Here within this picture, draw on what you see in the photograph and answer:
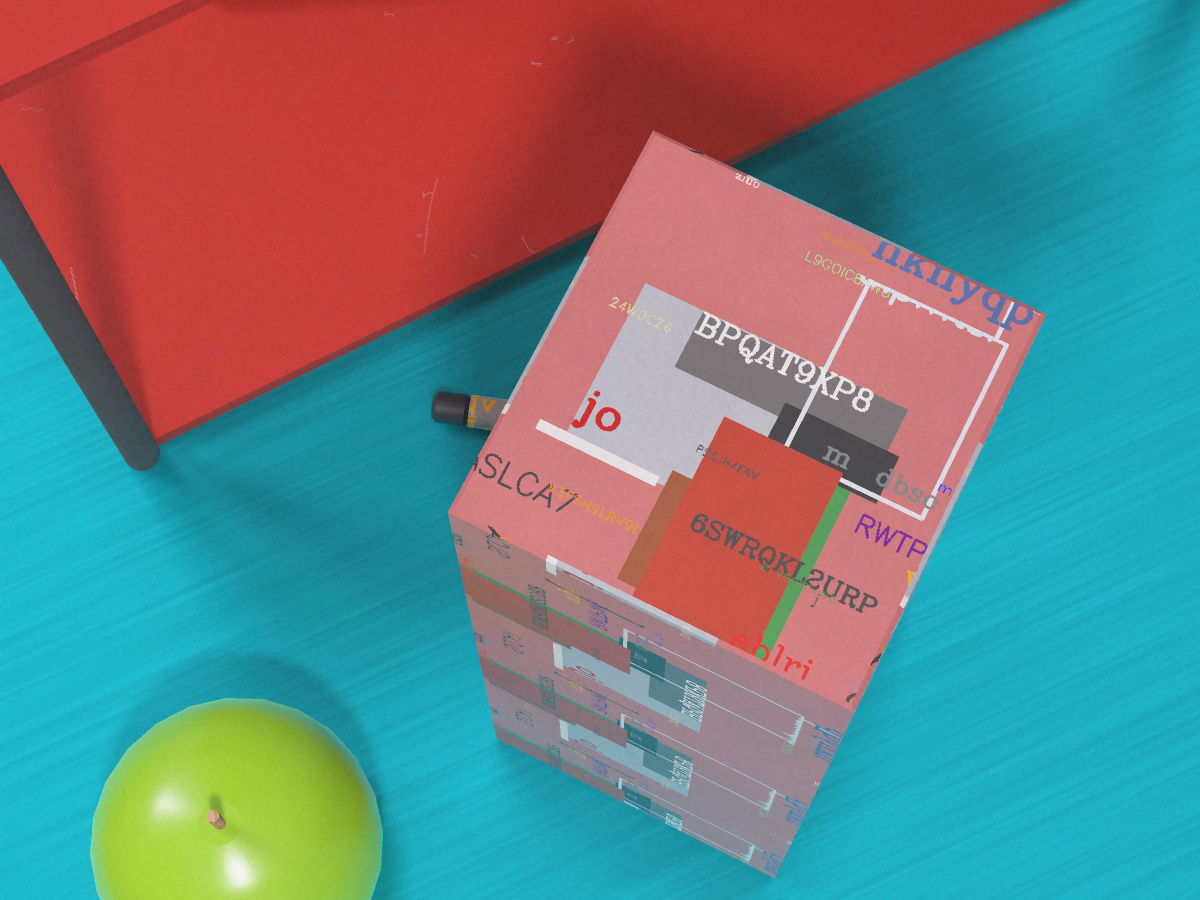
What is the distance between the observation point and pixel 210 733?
0.555 metres

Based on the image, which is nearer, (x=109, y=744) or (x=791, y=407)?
(x=791, y=407)

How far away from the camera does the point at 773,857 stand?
57.1 cm

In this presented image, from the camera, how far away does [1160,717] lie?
60.7 centimetres

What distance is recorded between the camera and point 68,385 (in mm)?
629

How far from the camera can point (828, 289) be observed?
1.396 feet

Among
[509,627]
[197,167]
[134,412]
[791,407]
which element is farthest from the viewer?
[197,167]

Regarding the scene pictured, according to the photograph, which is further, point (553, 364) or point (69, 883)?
point (69, 883)

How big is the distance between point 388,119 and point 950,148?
133 mm

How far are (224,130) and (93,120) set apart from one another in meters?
0.031

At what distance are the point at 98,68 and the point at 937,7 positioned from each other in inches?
7.84

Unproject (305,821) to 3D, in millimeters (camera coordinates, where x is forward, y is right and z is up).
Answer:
(549, -59, -75)

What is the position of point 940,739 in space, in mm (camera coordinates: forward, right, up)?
(606, 76, -64)

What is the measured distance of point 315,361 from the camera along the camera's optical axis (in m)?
0.626

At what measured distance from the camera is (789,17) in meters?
0.648

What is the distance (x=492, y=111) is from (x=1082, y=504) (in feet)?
0.540

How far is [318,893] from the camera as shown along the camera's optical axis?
550 mm

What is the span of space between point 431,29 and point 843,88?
98 mm

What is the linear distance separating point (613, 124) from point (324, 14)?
2.92 inches

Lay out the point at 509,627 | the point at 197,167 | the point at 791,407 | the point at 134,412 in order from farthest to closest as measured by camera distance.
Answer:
the point at 197,167
the point at 134,412
the point at 509,627
the point at 791,407

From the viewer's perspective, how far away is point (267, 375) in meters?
0.624

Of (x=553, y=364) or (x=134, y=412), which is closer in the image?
(x=553, y=364)

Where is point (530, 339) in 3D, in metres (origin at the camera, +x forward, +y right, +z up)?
(0.632, -0.016, 0.026)
